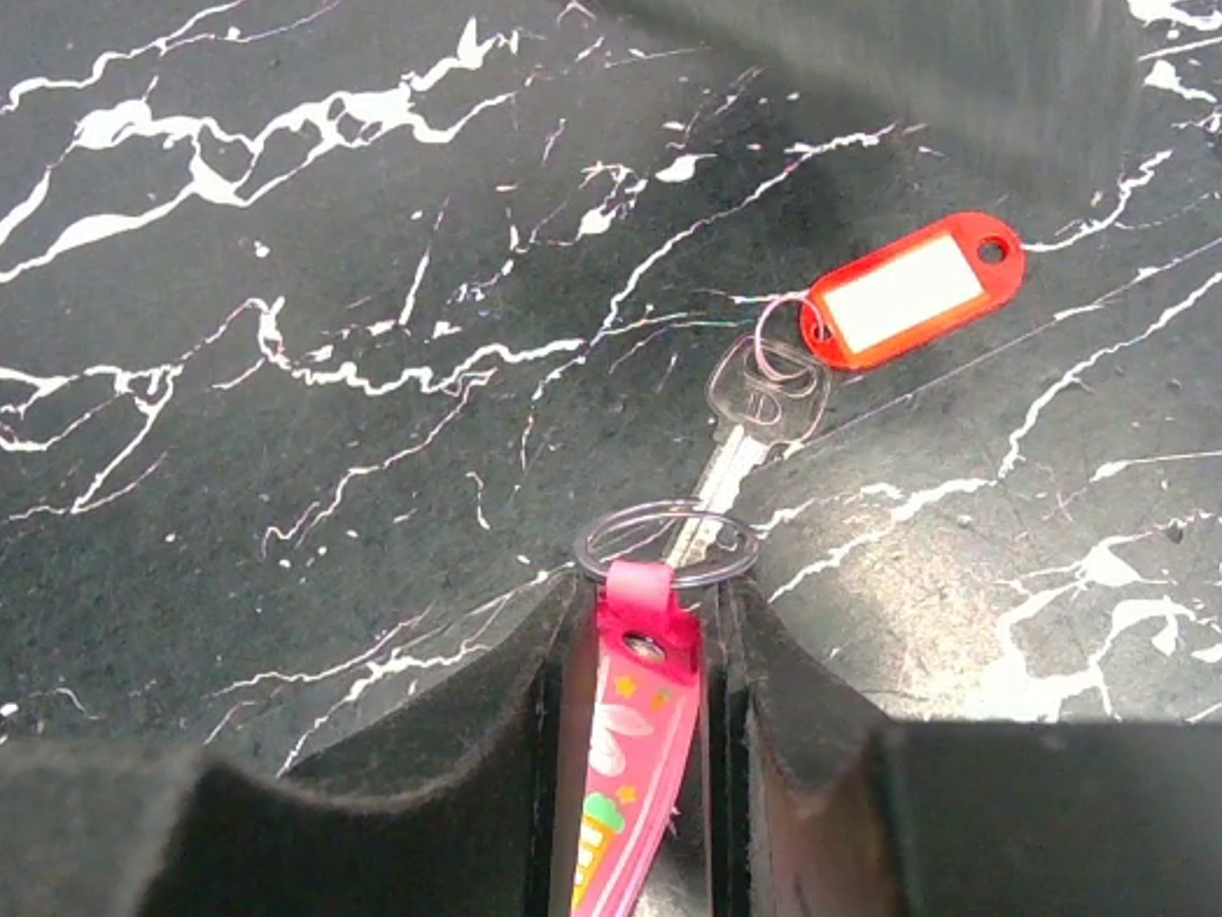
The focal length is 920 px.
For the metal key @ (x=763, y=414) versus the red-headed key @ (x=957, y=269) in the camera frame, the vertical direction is down.
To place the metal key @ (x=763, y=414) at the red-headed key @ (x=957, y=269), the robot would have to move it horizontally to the right in the image.
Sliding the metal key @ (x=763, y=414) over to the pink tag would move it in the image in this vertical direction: down.
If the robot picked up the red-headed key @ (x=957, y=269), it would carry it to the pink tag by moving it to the left in the frame.
